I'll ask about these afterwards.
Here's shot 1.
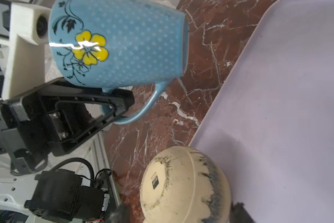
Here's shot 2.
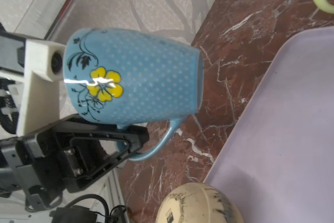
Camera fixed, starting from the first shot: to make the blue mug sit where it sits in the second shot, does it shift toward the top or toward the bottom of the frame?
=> toward the bottom
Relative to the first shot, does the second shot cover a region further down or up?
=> up
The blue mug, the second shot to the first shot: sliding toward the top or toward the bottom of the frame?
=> toward the top
